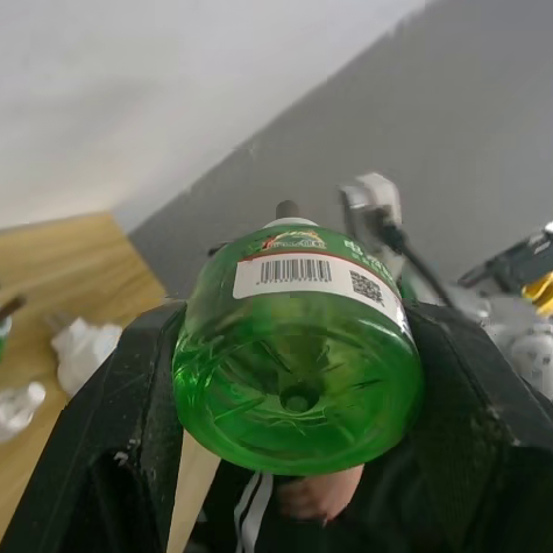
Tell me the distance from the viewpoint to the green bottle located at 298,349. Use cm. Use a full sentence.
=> Along the camera's viewing axis, the green bottle located at 298,349 is 7.3 centimetres out.
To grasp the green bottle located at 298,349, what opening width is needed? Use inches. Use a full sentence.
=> From the image, the width of the green bottle located at 298,349 is estimated at 1.7 inches.
